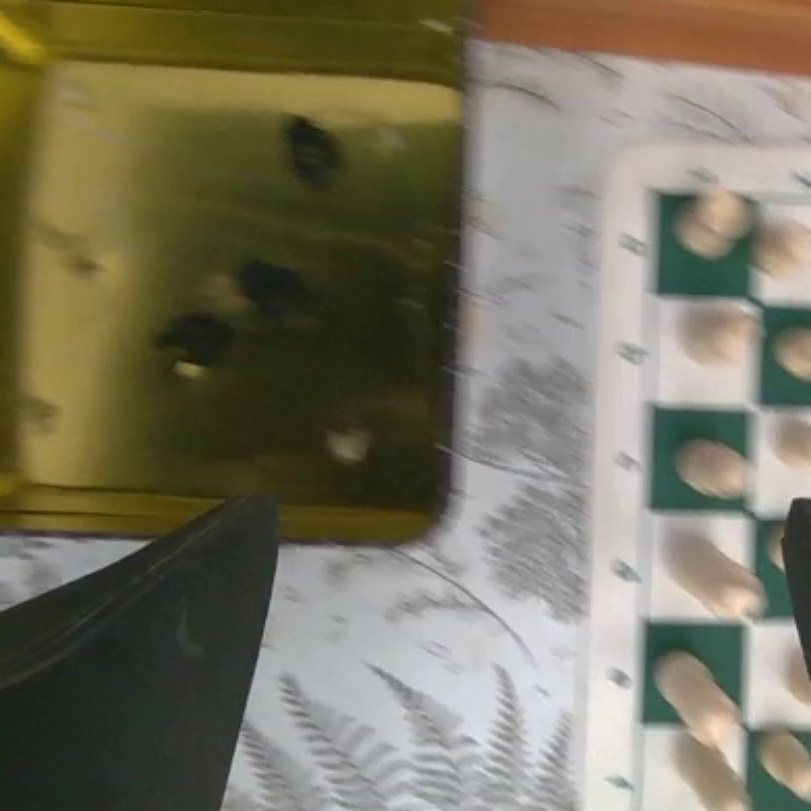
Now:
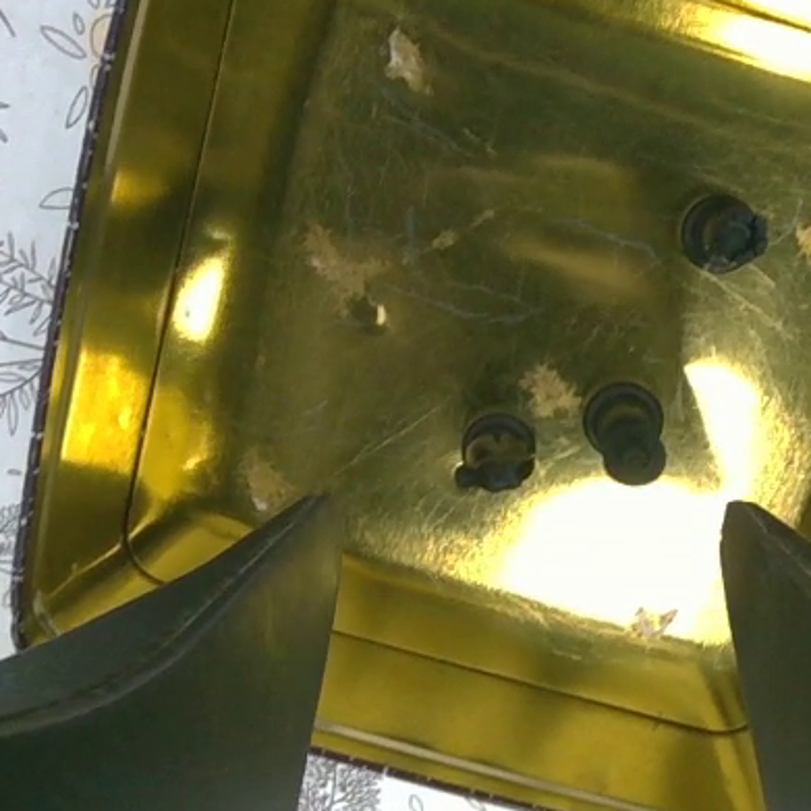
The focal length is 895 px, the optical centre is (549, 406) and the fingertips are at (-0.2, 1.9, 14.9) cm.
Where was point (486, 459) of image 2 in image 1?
[193, 344]
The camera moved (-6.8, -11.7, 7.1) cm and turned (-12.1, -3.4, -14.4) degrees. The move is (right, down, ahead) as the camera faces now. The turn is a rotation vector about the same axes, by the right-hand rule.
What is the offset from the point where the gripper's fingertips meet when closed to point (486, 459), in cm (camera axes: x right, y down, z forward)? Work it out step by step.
In image 1: (193, 344)
Lens distortion: small
With the camera's turn undone = (193, 344) rotated by (12.1, 3.4, 14.4) degrees = (289, 70)
Disparity in y = 70 - 459 = -389 px
Pixels from centre = 70 - 406 = -336 px
Depth = (focal length × move down - pixels from centre × move ahead) / disparity = (895 × (-11.7) - (-336) × 7.1) / (-389) = (-10471.5 - (-2385.6)) / (-389) = -8085.9 / (-389) = 20.8 cm
Right of the camera = (x - centre x) × depth / focal length = (486 - 549) × 20.8 / 895 = -1.5 cm
Down from the camera = (y - centre y) × depth / focal length = (459 - 406) × 20.8 / 895 = 1.2 cm
From the fingertips = (right, down, depth) - fingertips = (-1.5, 1.2, 20.8) - (-0.2, 1.9, 14.9) = (-1.3, -0.7, 5.9) cm
Between the fingers? no
